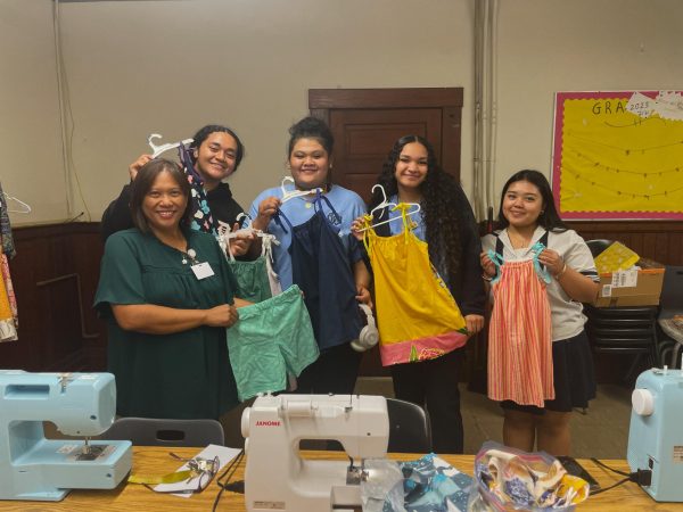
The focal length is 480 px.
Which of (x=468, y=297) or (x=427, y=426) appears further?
(x=468, y=297)

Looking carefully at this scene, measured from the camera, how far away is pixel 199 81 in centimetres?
359

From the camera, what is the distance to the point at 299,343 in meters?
1.83

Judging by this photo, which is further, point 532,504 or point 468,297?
point 468,297

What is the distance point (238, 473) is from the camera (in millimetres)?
1263

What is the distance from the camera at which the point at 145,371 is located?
1658 millimetres

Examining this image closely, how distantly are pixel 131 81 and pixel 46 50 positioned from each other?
62cm

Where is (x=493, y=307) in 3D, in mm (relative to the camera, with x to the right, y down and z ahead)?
(636, 217, 2004)

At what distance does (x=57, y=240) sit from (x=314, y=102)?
7.13 feet

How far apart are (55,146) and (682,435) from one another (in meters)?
4.09

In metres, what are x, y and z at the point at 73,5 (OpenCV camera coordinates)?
(-2.00, -1.87, 3.57)

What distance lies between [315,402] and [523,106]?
3.16 m

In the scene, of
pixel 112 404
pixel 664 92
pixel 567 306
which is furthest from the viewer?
pixel 664 92

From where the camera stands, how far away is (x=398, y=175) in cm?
207

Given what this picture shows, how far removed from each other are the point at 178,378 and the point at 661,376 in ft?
4.72

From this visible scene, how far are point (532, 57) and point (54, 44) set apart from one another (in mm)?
3542

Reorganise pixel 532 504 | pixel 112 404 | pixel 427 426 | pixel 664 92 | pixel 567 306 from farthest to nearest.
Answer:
pixel 664 92 → pixel 567 306 → pixel 427 426 → pixel 112 404 → pixel 532 504

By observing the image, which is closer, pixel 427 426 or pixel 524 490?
pixel 524 490

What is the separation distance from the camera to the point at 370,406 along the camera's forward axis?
3.60 feet

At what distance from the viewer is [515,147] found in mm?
3584

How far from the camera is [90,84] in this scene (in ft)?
12.0

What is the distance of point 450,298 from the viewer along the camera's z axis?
2008 mm

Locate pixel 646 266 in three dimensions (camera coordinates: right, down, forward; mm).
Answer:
(2017, 72, 3172)
